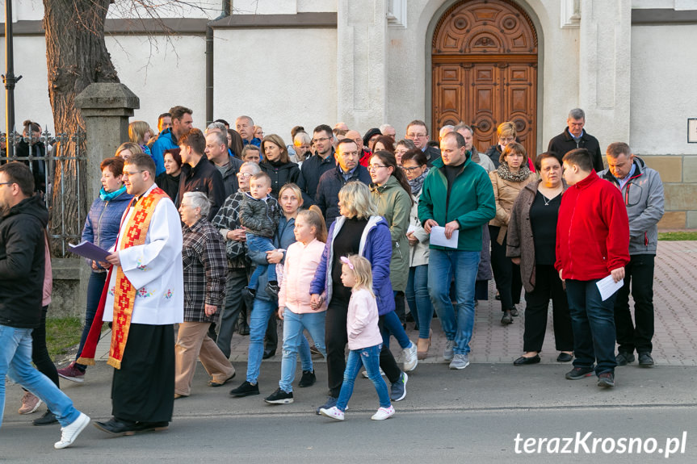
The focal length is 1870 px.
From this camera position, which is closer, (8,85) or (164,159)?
(164,159)

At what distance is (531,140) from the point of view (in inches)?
1363

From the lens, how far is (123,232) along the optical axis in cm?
1274

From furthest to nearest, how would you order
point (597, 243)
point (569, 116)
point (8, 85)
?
1. point (8, 85)
2. point (569, 116)
3. point (597, 243)

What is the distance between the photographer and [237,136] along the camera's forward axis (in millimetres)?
21406

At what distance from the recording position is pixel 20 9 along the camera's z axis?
1368 inches

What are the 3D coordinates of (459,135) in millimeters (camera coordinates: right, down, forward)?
(976, -848, 16328)

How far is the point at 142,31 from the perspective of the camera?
33.8 metres

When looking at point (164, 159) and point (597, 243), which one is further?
point (164, 159)

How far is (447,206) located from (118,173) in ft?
9.46

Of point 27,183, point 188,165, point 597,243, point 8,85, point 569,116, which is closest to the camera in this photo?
point 27,183

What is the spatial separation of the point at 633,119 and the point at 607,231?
18402mm

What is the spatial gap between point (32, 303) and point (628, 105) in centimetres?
2087

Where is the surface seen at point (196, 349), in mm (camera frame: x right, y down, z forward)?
(-1177, 907, 14453)

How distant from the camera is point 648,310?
15.8 m

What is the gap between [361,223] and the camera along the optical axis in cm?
1413

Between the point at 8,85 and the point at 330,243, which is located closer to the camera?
the point at 330,243

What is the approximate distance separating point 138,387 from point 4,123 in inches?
948

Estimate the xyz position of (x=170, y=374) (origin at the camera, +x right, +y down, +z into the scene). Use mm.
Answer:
(-1202, 962, 12617)

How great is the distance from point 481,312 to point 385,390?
7.86 meters

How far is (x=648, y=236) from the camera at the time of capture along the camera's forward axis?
15.7 meters

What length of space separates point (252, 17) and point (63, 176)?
12.7 metres

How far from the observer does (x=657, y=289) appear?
23.0 m
